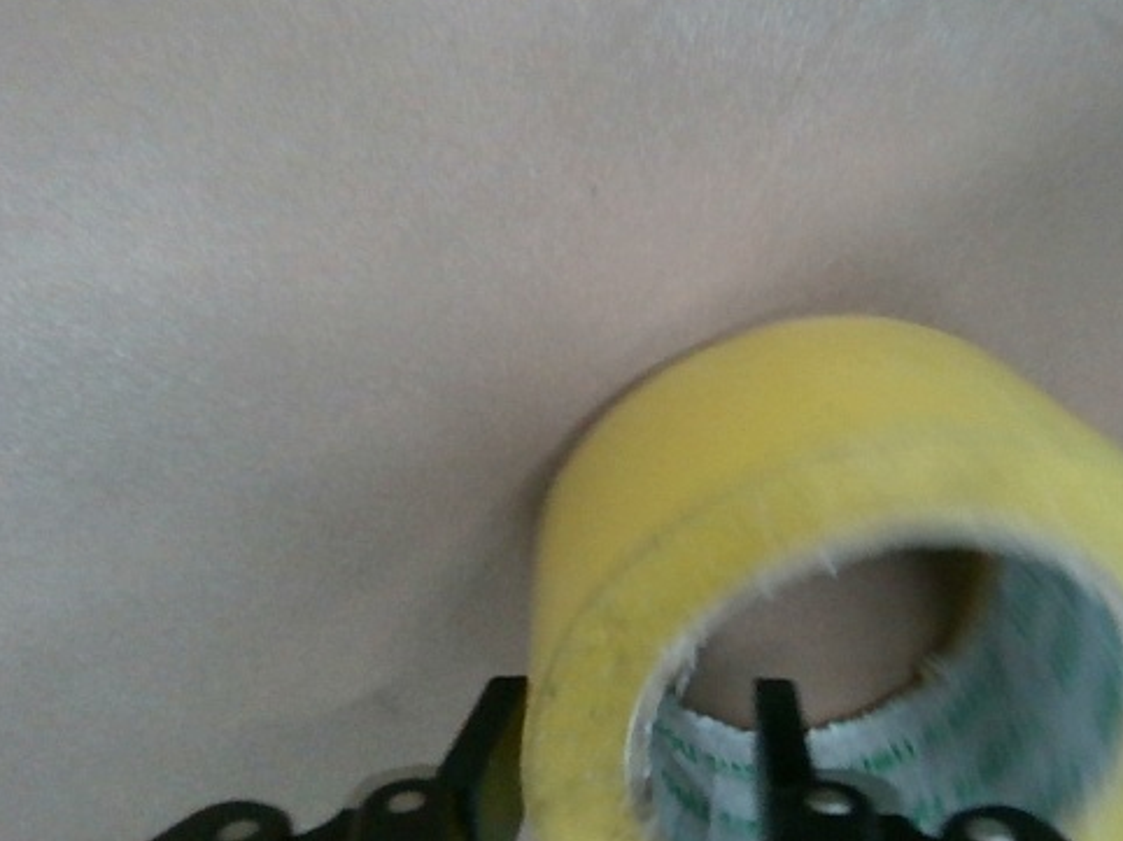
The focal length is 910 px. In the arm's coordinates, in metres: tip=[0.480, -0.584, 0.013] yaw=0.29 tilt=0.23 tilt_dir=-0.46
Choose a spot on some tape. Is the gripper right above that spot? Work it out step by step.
Tape: pixel (877, 625)
Going straight down, the gripper lands at: (640, 763)
Gap right in the picture ~ 0.050 m
Gap up in the picture ~ 0.015 m
Picture right, in the arm's axes = (cos(yaw), sin(yaw)) = (cos(0.29), sin(0.29)) = (0.958, 0.286)
Picture up, in the arm's axes = (-sin(yaw), cos(yaw)) = (-0.286, 0.958)
Move = gap right * picture right + gap up * picture up = 0.050 * (0.958, 0.286) + 0.015 * (-0.286, 0.958) = (0.044, 0.029) m
Goal = tip + move = (0.480, -0.584) + (0.044, 0.029) = (0.524, -0.555) m
Length of the move = sqrt(0.044**2 + 0.029**2) = 0.053 m
Lined up (within 0.02 m)? 0.053 >= 0.02, so no
